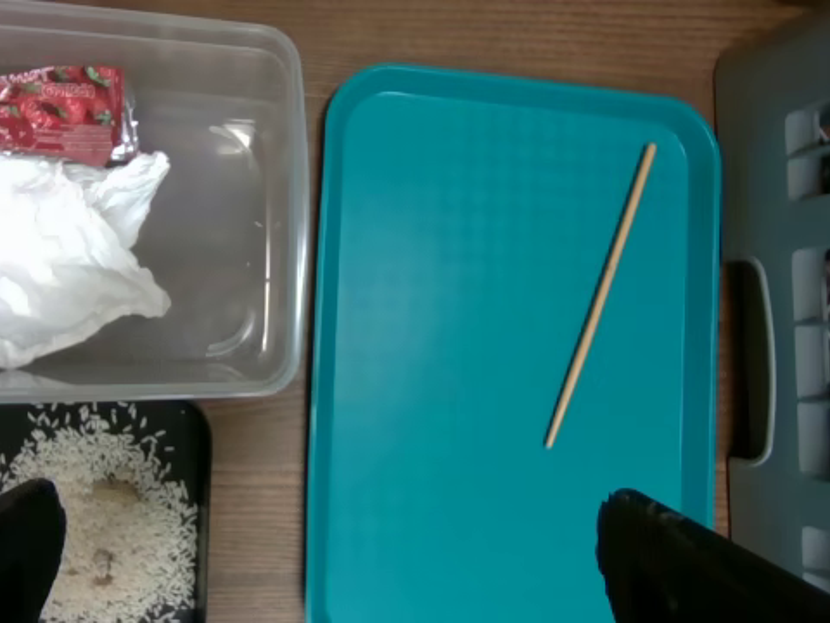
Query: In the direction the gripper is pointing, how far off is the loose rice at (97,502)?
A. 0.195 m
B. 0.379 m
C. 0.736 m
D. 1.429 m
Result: A
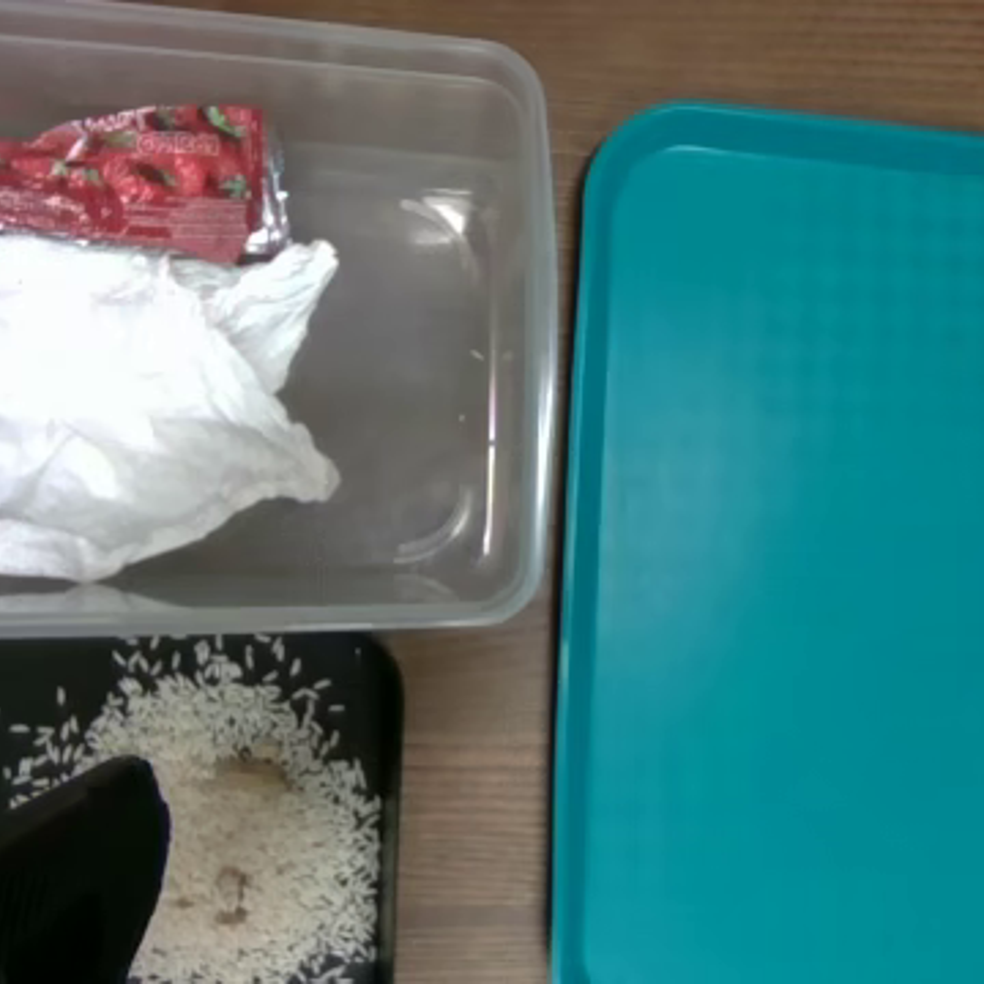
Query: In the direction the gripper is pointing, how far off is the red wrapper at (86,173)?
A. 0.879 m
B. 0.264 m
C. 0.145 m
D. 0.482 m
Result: B
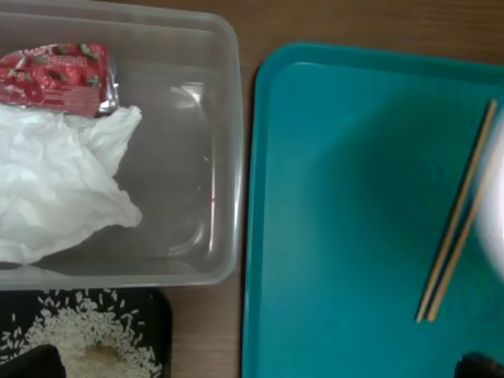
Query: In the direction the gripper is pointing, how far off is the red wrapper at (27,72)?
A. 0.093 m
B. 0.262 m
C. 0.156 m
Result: B
